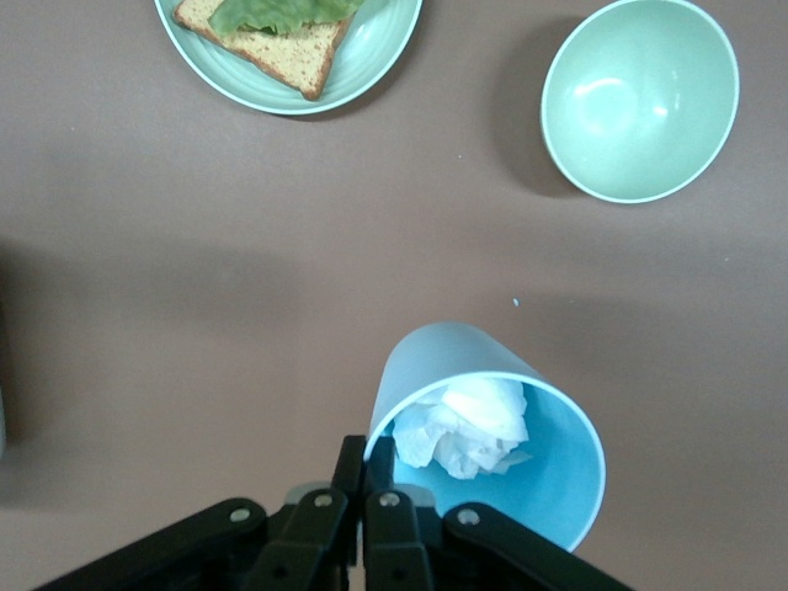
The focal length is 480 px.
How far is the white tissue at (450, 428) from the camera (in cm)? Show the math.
True span ≈ 4.9 cm
Edge pixels: (393, 431), (524, 425)
Span in pixels = √((524 - 393)² + (431 - 425)²) = 131 px
Depth = focal length · true span / span in pixels = 480 · 4.9 / 131 = 18.0 cm
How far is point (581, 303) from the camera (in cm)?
41.9
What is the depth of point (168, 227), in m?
0.41
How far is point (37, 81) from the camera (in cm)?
38.1
